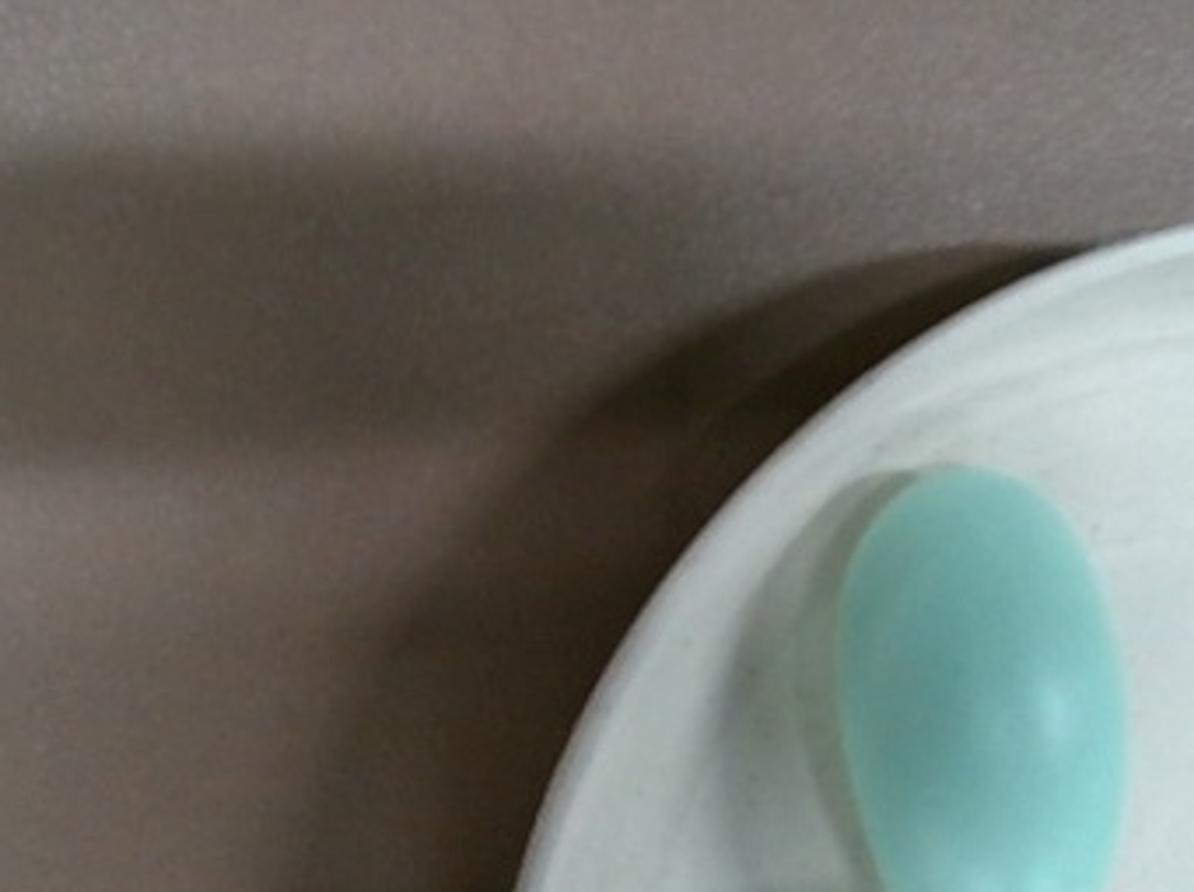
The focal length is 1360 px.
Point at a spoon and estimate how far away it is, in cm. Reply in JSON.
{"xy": [982, 697], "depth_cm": 15.9}
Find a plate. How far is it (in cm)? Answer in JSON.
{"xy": [1167, 379], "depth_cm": 17.2}
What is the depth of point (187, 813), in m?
0.157
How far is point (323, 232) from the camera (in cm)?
14.7
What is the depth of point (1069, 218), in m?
0.171
